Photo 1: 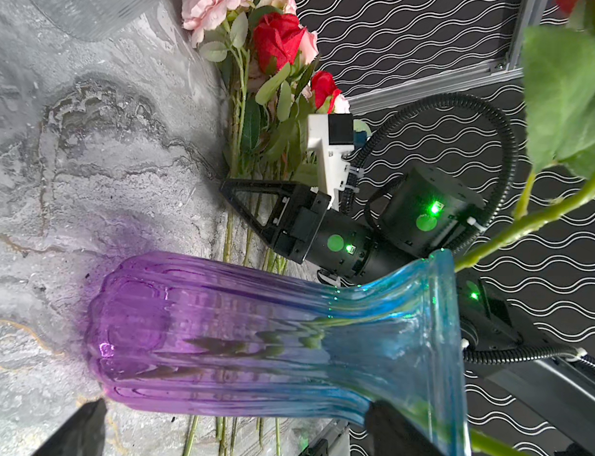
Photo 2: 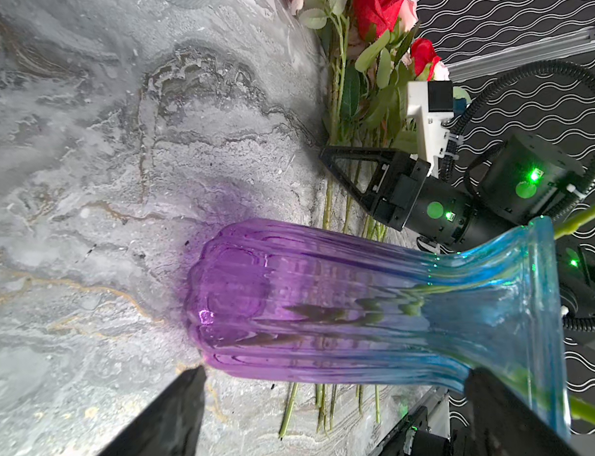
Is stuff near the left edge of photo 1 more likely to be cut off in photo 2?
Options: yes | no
no
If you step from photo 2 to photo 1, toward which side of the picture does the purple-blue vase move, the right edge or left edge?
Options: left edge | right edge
left edge
